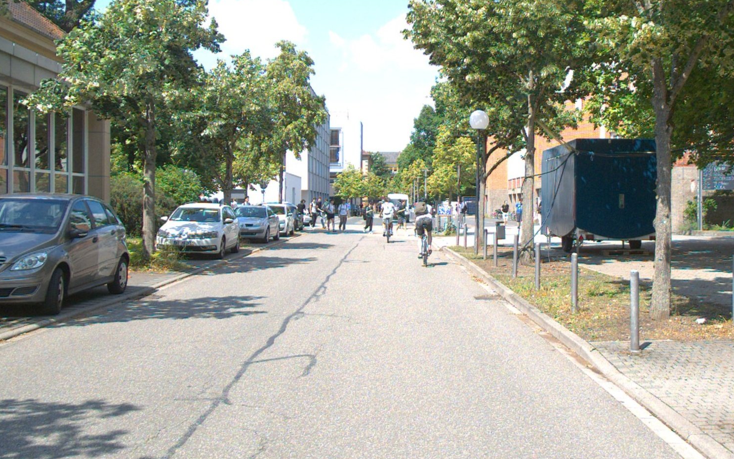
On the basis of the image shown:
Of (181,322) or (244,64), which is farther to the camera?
(244,64)

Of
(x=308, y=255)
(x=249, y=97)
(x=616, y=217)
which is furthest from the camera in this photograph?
(x=249, y=97)

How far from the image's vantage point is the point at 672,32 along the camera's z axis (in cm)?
784

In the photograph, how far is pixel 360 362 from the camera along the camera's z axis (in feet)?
25.7

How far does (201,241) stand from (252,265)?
1993 mm

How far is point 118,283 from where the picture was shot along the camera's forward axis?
13.8 meters

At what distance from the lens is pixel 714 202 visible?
3735cm

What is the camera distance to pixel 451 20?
18046 mm

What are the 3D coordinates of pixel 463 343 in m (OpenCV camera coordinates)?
(1.07, 1.21, 8.86)

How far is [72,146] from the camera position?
22.8m

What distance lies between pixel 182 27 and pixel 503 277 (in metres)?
9.08

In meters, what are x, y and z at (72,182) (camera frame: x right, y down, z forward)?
(-8.22, -1.27, 22.82)

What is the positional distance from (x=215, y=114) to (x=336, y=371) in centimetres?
1978

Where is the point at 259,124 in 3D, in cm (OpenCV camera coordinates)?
(-374, -348, 2799)

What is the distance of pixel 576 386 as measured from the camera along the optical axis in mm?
6757

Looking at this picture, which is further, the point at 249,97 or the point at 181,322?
the point at 249,97

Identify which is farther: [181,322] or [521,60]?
[521,60]

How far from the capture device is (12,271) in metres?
10.6

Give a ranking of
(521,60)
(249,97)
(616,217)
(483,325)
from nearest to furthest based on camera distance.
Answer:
(483,325) → (521,60) → (616,217) → (249,97)

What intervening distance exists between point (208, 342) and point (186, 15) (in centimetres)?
1139

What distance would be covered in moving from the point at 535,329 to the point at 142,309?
19.3 feet

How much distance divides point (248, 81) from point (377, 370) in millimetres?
20880

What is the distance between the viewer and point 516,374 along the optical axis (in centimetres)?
716
